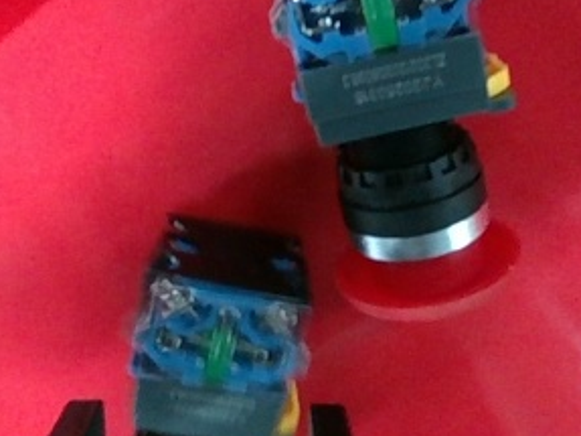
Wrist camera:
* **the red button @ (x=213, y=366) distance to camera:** 16.0 cm
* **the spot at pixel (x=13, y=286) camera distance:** 18.7 cm
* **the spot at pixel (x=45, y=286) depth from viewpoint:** 18.7 cm
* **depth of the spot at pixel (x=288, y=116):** 16.9 cm
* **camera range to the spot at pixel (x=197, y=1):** 15.6 cm
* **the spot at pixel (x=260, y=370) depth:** 16.2 cm
